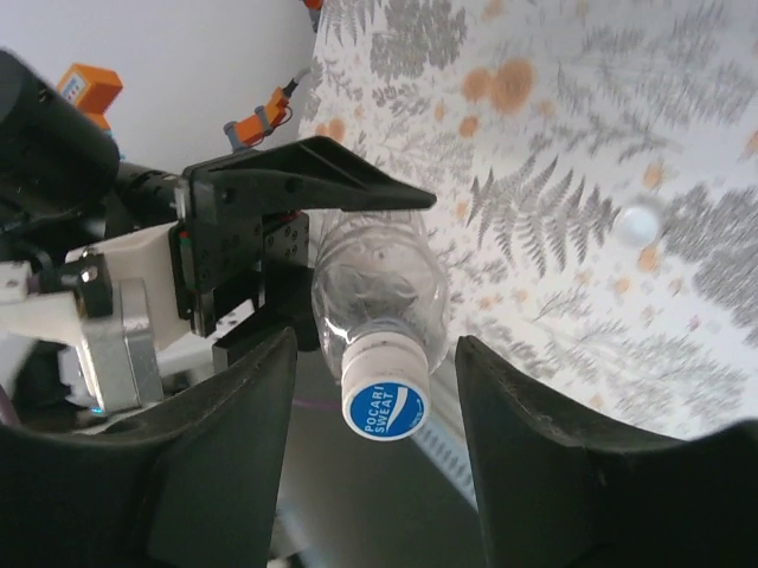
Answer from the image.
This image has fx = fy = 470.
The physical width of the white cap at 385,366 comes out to 2.8 cm.
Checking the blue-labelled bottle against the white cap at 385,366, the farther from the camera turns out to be the blue-labelled bottle.
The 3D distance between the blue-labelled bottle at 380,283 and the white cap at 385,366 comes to 4.4 cm.
